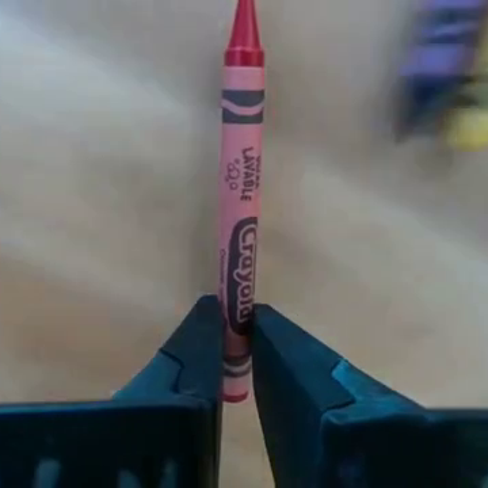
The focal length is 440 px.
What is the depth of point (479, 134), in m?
0.09
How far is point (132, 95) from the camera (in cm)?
10.7
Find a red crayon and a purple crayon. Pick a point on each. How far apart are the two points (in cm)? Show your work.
Red crayon: at (243, 60), depth: about 8.7 cm
Purple crayon: at (423, 90), depth: about 9.4 cm
Offset in the image plane: about 4.0 cm
Depth offset = 9.4 - 8.7 = 0.7 cm
Distance = sqrt(offset in the image plane^2 + depth offset^2) = sqrt(4.0^2 + 0.7^2) = 4.1 cm
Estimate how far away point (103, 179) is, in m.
0.12
